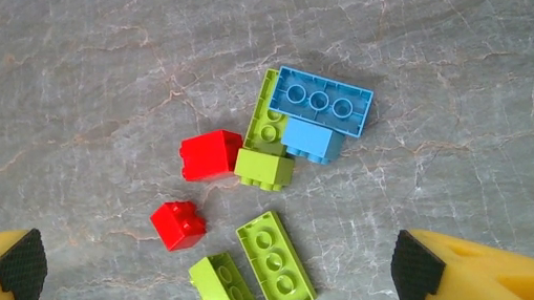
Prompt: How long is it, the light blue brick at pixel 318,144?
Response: 4.1 cm

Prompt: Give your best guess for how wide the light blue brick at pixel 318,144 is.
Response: 2.4 cm

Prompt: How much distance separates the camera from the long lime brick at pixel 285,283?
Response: 28.1 cm

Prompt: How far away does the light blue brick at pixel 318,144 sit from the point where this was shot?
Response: 26.7 cm

